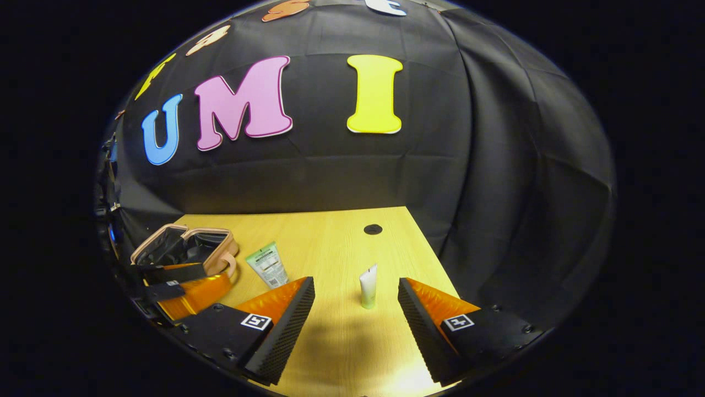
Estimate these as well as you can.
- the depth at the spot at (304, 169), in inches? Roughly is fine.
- Roughly 21 in
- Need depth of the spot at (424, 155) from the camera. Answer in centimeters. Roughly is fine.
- Roughly 54 cm
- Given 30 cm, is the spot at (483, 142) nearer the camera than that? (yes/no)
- No
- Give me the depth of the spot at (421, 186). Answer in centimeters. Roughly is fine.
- Roughly 60 cm
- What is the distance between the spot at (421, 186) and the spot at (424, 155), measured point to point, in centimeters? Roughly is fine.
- Roughly 13 cm
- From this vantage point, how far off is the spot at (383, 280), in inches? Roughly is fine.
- Roughly 13 in
